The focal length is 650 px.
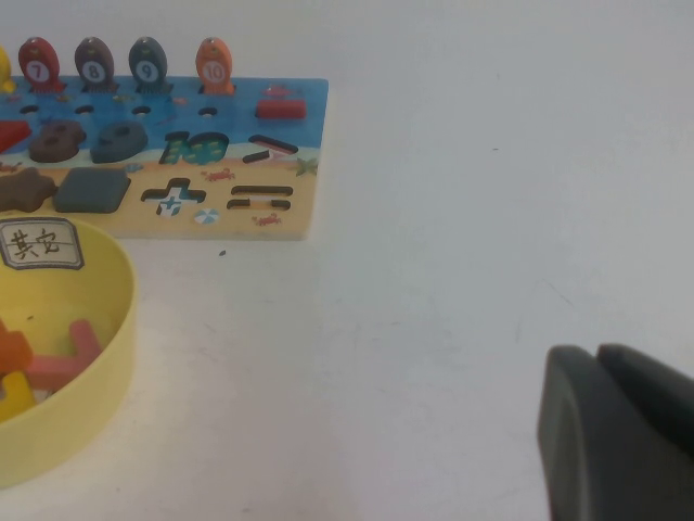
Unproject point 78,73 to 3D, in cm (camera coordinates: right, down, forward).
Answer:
(-19.4, -14.6, 49.5)

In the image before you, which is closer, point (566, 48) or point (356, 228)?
point (356, 228)

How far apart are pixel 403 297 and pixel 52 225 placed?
168mm

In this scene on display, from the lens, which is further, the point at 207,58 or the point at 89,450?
the point at 207,58

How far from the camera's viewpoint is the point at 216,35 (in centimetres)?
56.0

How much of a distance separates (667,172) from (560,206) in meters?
0.07

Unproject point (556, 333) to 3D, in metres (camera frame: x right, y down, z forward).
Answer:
(0.098, 0.030, 0.295)

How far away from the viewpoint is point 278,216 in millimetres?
369

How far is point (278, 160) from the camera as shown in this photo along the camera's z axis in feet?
1.34

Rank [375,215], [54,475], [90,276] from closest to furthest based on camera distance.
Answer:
1. [54,475]
2. [90,276]
3. [375,215]

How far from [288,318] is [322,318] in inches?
0.64

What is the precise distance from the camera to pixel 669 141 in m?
0.41

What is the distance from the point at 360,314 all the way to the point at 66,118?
272 mm

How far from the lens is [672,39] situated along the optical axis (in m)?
0.52

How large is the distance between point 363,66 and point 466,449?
34.3cm

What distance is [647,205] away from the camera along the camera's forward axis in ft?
1.20

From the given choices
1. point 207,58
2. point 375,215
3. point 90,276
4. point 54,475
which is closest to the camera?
point 54,475

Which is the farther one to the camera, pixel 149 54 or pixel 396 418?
pixel 149 54

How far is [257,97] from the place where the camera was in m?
0.47

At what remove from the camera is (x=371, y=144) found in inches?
16.91

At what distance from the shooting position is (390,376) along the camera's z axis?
0.28 metres

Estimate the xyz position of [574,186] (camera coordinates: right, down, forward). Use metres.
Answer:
(0.137, -0.048, 0.383)
